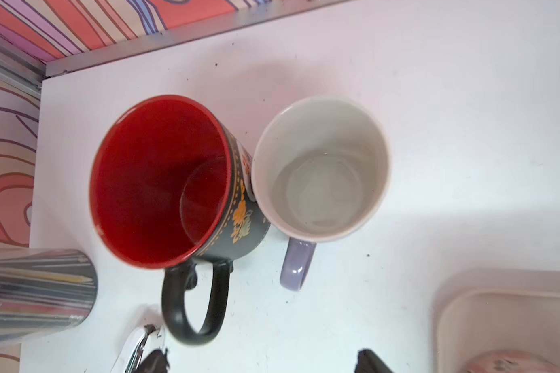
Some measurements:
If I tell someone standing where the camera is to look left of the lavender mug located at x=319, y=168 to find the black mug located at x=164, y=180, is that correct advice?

yes

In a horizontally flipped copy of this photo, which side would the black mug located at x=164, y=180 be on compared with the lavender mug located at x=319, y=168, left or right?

right

